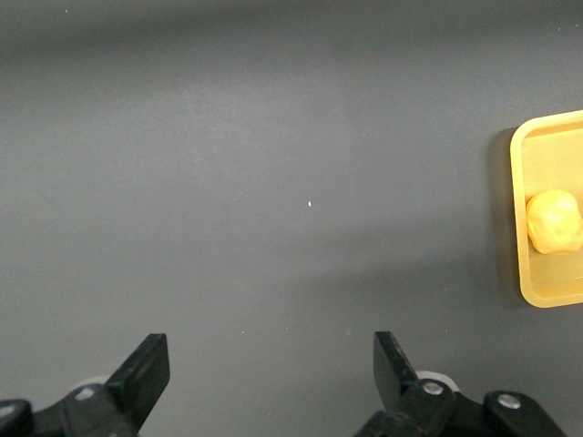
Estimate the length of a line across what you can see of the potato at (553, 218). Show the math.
Actual size ≈ 8.1 cm
Endpoints: (552, 191), (556, 252)
Size in the image = √((556 − 552)² + (252 − 191)²) = 61 px
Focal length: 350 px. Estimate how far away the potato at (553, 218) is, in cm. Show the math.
Distance from the camera = focal length × actual size ÷ size in the image = 350 × 8.1 ÷ 61 = 46.5 cm
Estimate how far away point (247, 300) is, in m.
0.529
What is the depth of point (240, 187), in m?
0.504
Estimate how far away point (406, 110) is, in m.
0.485
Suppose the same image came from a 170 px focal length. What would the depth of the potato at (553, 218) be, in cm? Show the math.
Distance from the camera = focal length × actual size ÷ size in the image = 170 × 8.1 ÷ 61 = 22.6 cm
